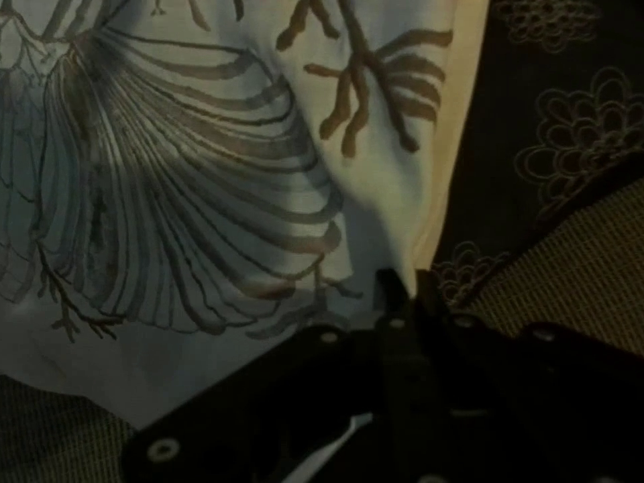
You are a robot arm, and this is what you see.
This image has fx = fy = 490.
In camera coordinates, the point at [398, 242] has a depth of 15.6 cm.
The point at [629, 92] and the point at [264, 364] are 24.6 cm apart.
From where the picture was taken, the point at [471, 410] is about 10.0 cm away.
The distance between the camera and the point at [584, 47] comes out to 25.2 cm.
